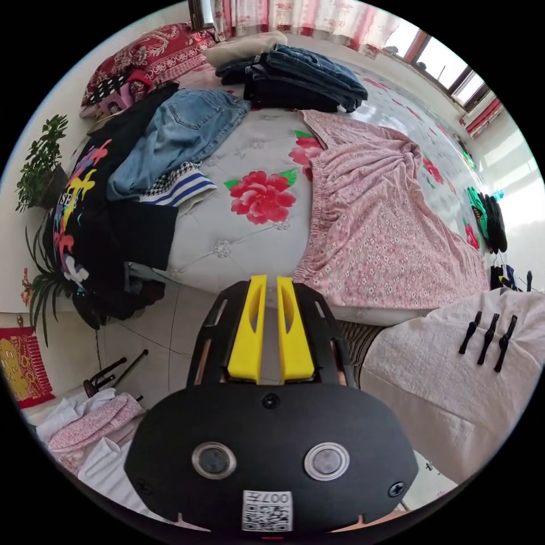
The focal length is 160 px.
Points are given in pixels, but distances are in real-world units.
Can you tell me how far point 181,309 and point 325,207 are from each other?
1215 mm

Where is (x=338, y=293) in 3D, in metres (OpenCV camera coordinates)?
(0.125, 0.031, 0.300)

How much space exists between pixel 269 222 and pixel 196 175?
0.19m

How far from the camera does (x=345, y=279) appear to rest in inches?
11.92

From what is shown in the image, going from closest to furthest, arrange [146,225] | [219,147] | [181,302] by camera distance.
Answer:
[146,225] → [219,147] → [181,302]

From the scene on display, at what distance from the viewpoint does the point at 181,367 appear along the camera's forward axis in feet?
3.50

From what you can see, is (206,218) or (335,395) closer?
(335,395)

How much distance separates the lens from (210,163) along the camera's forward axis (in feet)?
1.06

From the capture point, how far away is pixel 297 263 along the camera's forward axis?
1.004 feet

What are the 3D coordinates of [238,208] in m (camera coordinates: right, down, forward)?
(-0.077, -0.147, 0.313)

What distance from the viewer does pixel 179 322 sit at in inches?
43.07

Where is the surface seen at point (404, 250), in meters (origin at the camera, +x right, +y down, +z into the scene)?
(0.322, -0.068, 0.314)

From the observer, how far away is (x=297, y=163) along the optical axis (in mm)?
332

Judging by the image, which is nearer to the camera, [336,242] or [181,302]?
[336,242]

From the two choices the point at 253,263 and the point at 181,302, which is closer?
the point at 253,263

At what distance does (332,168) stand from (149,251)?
1.519 ft

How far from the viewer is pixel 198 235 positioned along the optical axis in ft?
0.98

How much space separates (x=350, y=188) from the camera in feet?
1.03

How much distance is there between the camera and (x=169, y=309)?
1.09m

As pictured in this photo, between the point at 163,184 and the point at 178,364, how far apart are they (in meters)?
1.34

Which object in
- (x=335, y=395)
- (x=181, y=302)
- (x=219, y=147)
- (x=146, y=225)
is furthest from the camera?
(x=181, y=302)

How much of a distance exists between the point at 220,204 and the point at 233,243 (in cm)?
10.1

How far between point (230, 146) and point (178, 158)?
0.14 m
